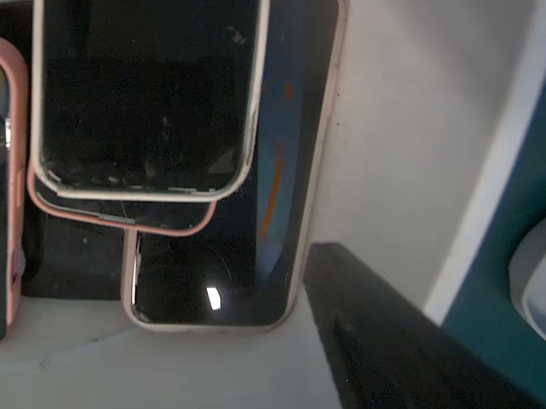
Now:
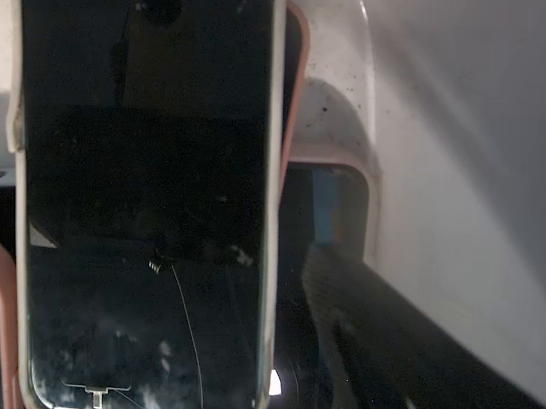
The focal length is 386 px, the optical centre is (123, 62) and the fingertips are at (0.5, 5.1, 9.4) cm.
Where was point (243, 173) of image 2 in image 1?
out of view
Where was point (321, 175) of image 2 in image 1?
out of view
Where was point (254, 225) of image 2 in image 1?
[250, 7]
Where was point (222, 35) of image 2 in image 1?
out of view
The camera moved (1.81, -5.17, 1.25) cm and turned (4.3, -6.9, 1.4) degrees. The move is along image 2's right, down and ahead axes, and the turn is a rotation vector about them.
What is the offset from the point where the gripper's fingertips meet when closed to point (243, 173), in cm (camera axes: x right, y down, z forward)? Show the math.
In image 1: out of view, so can't triangulate
Depth by eye ≈ 10.8 cm
Right of the camera ≈ 3.4 cm
Down from the camera ≈ 2.9 cm
From the fingertips = (right, down, depth) − fingertips = (3.4, 2.9, 10.8) − (0.5, 5.1, 9.4) = (2.9, -2.2, 1.4) cm
Between the fingers? no
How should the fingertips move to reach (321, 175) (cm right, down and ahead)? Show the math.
In image 1: out of view, so can't triangulate
Depth by eye ≈ 12.9 cm
Right of the camera ≈ 6.6 cm
Down from the camera ≈ 3.5 cm
From the fingertips = (right, down, depth) − fingertips = (6.6, 3.5, 12.9) − (0.5, 5.1, 9.4) = (6.1, -1.6, 3.5) cm
Between the fingers? no
